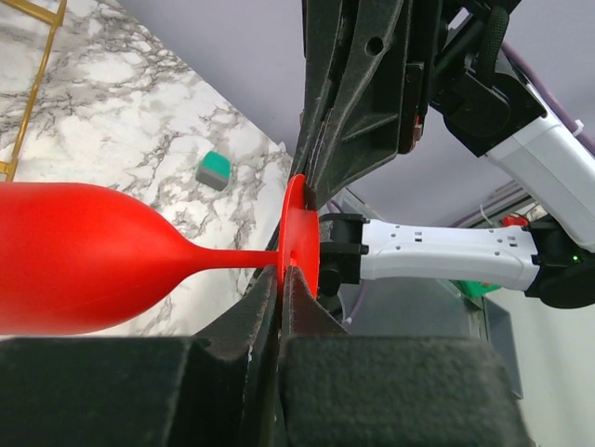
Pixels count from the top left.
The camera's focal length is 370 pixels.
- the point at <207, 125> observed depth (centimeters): 59.5
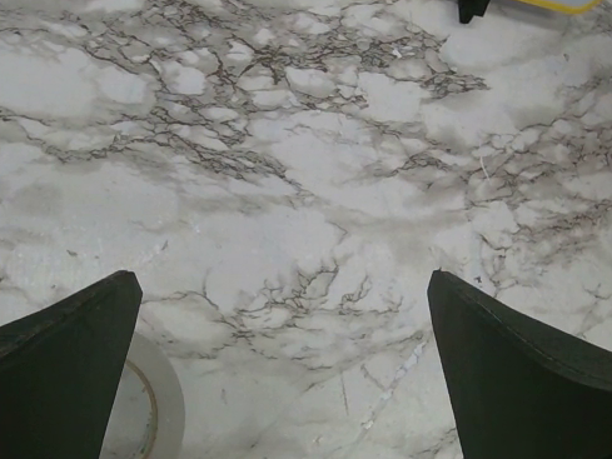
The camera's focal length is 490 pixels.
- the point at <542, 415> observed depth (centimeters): 8.1
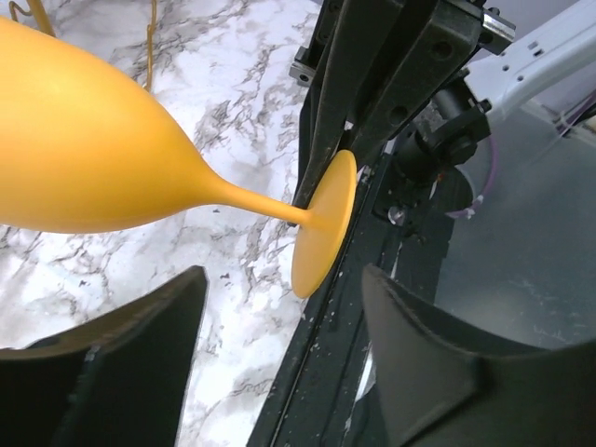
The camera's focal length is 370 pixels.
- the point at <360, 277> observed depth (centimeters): 43.6
